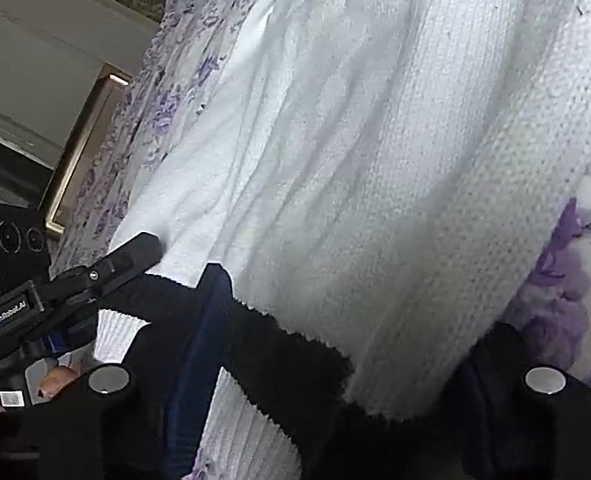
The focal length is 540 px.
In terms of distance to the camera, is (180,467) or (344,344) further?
(344,344)

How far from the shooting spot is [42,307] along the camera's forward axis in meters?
0.258

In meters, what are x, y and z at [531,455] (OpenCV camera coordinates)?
(0.035, 0.035, 0.073)

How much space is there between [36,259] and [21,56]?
5.612 feet

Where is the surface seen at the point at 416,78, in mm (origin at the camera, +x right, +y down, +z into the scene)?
(34, -45, 145)

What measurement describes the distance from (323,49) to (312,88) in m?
0.021

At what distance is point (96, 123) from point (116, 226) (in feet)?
4.297

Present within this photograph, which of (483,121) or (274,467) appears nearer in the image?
(483,121)

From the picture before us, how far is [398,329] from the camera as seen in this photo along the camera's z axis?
107 mm

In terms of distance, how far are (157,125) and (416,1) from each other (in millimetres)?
510

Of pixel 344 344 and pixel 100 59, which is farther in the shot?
pixel 100 59

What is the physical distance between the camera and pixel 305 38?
0.878 ft

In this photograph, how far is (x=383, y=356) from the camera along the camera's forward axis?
0.108 m

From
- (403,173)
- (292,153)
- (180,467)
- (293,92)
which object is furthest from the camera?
(293,92)

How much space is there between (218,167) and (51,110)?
1.719 meters

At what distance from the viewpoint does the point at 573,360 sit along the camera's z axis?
0.093m

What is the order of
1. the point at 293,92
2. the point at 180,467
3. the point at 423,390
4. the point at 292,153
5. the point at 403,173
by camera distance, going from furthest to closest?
the point at 293,92 > the point at 292,153 > the point at 403,173 > the point at 423,390 > the point at 180,467

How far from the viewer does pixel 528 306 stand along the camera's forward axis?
10.4 centimetres

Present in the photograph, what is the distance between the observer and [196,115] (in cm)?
43.0

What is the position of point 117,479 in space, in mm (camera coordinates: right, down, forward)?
(-27, 37, 74)

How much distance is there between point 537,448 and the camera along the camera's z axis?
74mm

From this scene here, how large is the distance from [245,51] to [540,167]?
32.5 cm

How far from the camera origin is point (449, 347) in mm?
101
